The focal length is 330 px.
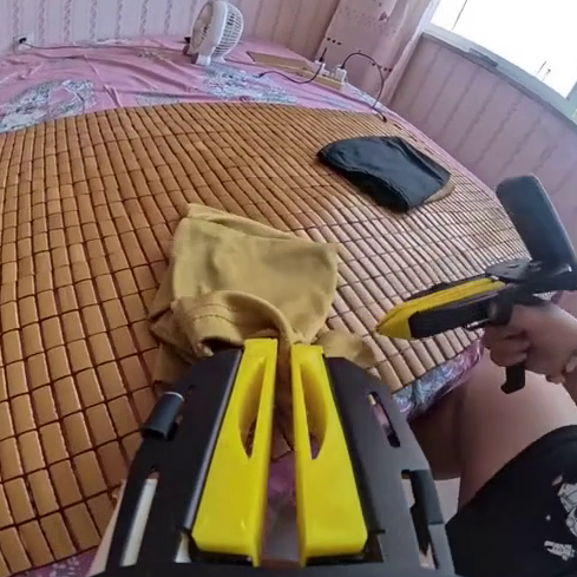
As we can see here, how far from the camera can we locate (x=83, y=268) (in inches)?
18.89

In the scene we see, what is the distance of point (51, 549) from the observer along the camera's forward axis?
0.227 m

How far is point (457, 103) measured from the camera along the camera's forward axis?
1879 mm

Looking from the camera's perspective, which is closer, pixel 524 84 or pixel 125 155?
pixel 125 155

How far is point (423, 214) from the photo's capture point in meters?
0.890

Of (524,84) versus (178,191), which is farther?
(524,84)

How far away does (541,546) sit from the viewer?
23.2cm

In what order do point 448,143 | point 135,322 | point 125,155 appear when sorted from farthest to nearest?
point 448,143 → point 125,155 → point 135,322

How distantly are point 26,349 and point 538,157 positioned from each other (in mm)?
2332

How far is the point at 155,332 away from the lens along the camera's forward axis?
1.420ft

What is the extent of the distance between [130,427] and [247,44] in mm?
2440

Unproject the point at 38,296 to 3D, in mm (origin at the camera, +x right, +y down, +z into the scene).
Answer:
(-377, -1, 422)

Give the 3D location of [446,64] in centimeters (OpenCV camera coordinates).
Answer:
(103.7, -154.3, 184.0)

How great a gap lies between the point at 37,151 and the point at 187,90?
62.7cm

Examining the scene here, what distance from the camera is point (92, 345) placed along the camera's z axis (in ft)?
1.312

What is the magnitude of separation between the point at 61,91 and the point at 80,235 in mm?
912

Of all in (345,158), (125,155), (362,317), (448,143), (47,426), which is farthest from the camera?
(448,143)

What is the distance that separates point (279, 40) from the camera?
7.574 feet

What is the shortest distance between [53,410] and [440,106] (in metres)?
2.537

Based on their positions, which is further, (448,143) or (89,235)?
(448,143)

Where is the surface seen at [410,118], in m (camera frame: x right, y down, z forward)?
(0.868, -1.259, 2.197)

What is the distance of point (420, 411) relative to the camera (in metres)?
0.521

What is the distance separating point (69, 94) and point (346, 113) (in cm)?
109.2
